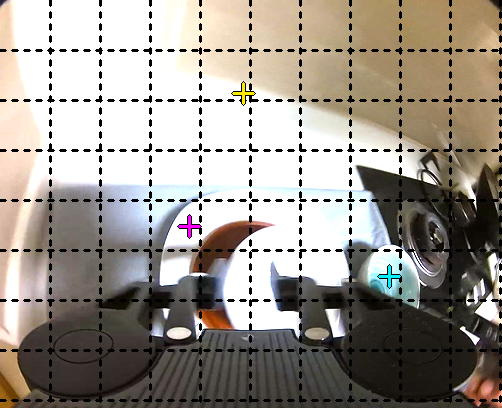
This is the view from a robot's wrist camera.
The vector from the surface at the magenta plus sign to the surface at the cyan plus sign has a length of 11.7 in.
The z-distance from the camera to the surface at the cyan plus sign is 12.0 in.
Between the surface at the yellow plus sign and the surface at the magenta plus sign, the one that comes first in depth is the surface at the magenta plus sign.
